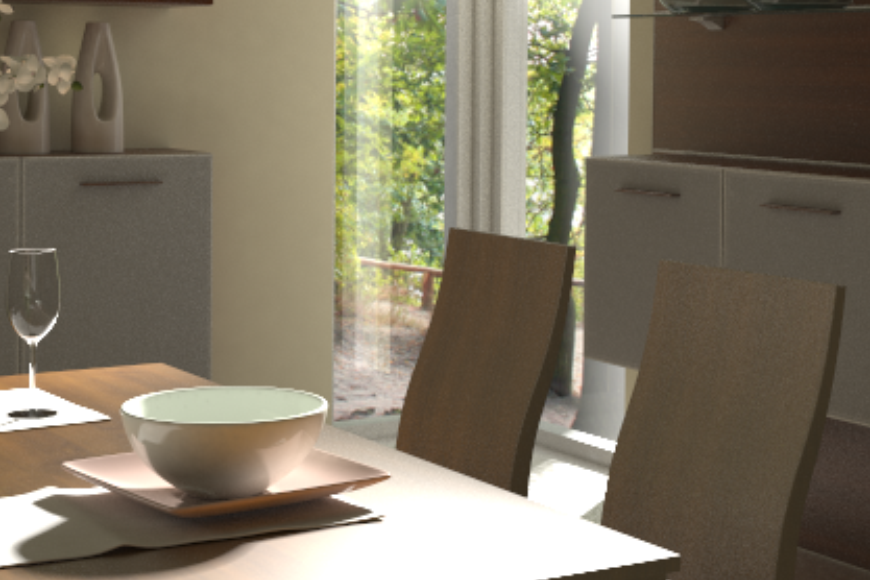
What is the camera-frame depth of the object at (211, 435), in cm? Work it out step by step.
Opposite edges: (122, 418), (326, 418)
Actual span across the view ≈ 23.3 cm
Span in pixels = 326 - 122 = 204 px
Focal length ≈ 1850 px
Distance from the camera = focal length * actual span / span in pixels = 1850 * 23.3 / 204 = 211.3 cm
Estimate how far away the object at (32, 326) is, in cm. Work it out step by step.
Opposite edges: (33, 248), (33, 417)
Actual span across the view ≈ 23.7 cm
Span in pixels = 417 - 248 = 169 px
Distance from the camera = focal length * actual span / span in pixels = 1850 * 23.7 / 169 = 259.4 cm
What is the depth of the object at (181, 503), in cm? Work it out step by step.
Opposite edges: (86, 478), (385, 474)
Actual span across the view ≈ 34.1 cm
Span in pixels = sqrt((385 - 86)^2 + (478 - 474)^2) = 299 px
Distance from the camera = focal length * actual span / span in pixels = 1850 * 34.1 / 299 = 211.0 cm
